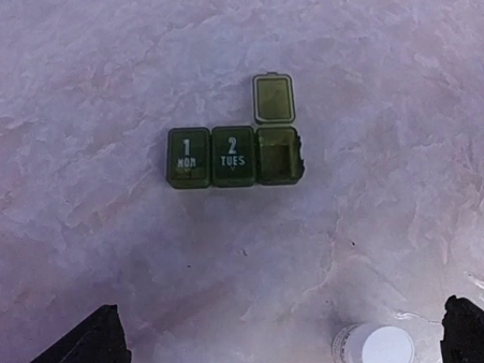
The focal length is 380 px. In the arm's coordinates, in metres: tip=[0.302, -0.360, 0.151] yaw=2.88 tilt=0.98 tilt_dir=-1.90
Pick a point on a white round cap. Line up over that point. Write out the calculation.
White round cap: at (389, 346)
Where the gripper would land: (261, 333)
Error right in the picture ≈ 0.061 m
Error up in the picture ≈ -0.012 m
Picture right, in the arm's axes = (cos(yaw), sin(yaw)) = (cos(2.88), sin(2.88)) = (-0.966, 0.259)
Picture up, in the arm's axes = (-sin(yaw), cos(yaw)) = (-0.259, -0.966)
Move = error right · picture right + error up · picture up = 0.061 · (-0.966, 0.259) + (-0.012) · (-0.259, -0.966) = (-0.056, 0.027) m
New position = tip + move = (0.302, -0.360) + (-0.056, 0.027) = (0.246, -0.333) m
Length of the move = √((-0.056)² + 0.027²) = 0.062 m
Lined up before the move (within 0.02 m)? 0.062 ≥ 0.02, so no
